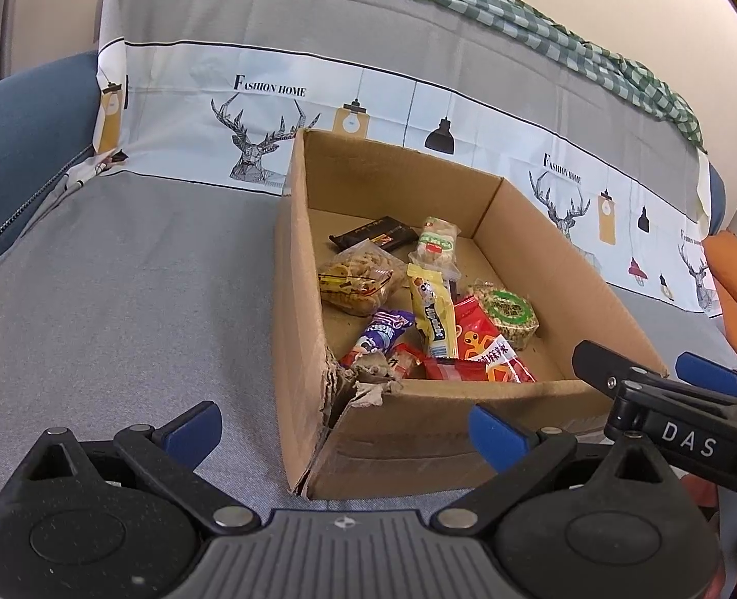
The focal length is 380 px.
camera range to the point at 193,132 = 54.2 centimetres.
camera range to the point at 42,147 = 30.5 centimetres.
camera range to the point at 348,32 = 55.2 centimetres.
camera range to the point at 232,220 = 43.7 centimetres.
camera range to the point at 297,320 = 19.5 centimetres.
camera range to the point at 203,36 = 49.3 centimetres.
